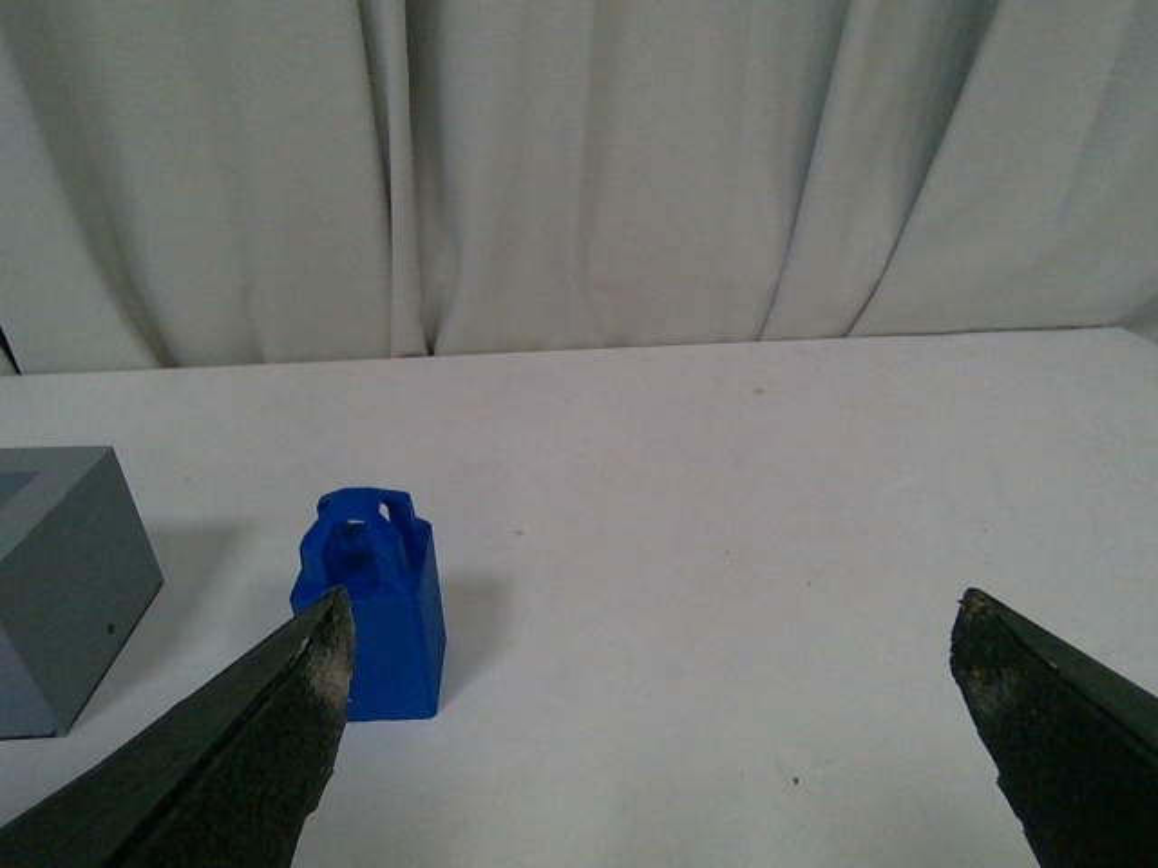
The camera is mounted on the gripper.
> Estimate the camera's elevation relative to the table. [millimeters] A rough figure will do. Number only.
250
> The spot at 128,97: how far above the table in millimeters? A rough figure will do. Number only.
207
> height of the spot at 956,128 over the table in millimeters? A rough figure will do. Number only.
186
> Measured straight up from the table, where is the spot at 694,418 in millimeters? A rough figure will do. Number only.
0
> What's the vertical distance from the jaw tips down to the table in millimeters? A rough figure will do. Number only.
180
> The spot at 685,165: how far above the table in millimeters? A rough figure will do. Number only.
158
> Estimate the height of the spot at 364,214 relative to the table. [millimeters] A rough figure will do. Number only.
128
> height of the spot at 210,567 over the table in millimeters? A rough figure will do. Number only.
0
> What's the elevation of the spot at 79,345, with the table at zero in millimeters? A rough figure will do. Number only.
28
